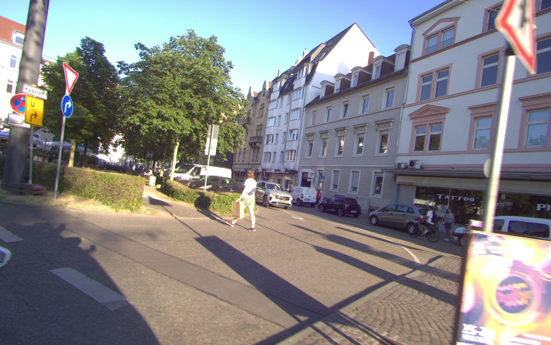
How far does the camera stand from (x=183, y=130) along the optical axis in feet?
50.7

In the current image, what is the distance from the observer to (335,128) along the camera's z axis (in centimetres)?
3090

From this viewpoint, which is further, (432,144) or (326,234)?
(432,144)

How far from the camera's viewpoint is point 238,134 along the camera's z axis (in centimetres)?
1938

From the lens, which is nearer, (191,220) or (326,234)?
(191,220)

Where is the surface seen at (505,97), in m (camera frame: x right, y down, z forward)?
(1.58, -0.55, 1.95)

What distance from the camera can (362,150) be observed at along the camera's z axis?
26540 mm

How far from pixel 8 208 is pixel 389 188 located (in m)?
22.8

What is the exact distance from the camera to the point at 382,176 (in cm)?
2443

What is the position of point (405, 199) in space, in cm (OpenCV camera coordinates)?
(1000, 140, 2193)

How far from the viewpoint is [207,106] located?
673 inches

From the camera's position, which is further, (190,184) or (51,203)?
(190,184)

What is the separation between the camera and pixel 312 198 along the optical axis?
26.9 metres

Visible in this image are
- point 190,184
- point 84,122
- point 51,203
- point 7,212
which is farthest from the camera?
point 84,122

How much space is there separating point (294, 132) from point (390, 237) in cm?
2897

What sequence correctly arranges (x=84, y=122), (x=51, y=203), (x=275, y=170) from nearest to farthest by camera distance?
(x=51, y=203), (x=84, y=122), (x=275, y=170)

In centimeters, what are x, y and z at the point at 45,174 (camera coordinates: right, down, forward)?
(-800, -19, 980)

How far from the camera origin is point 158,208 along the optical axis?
980cm

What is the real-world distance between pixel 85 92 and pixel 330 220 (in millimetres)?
18359

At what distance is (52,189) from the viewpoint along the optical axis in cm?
983

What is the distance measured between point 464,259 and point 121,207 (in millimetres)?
10693

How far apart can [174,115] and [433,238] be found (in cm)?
1394

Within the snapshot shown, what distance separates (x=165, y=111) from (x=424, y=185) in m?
17.7
